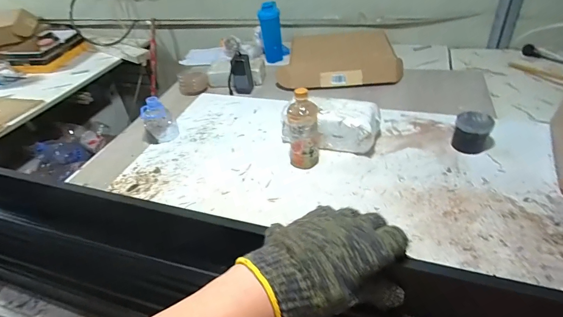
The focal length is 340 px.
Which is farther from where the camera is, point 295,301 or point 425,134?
point 425,134

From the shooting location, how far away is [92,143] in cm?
174.8

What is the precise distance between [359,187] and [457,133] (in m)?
0.30

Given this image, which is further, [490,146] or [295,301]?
[490,146]

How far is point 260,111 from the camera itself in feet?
3.67

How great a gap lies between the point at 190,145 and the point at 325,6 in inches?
36.86

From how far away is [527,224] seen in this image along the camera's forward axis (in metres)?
0.66

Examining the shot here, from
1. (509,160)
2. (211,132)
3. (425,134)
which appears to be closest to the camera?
(509,160)

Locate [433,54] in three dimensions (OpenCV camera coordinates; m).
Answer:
(0.621, -0.424, 1.372)

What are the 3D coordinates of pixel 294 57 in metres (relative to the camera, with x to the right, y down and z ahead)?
(0.048, -0.363, 1.208)

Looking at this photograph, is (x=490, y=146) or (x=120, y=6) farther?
(x=120, y=6)

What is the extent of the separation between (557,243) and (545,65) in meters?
0.78

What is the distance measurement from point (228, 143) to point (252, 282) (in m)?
0.77

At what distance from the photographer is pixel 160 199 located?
832 mm

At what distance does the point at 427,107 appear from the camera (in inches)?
43.34

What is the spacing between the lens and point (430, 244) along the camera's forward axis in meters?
0.65

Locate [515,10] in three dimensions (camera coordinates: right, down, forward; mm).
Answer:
(873, -552, 1258)

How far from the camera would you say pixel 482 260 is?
61.1 cm

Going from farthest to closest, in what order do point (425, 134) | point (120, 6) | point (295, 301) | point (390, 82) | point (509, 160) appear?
point (120, 6) → point (390, 82) → point (425, 134) → point (509, 160) → point (295, 301)

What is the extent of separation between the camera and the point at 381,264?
0.904 feet

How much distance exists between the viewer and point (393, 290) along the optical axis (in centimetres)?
29.6

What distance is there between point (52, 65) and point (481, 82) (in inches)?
76.32

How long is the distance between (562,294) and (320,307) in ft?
0.62
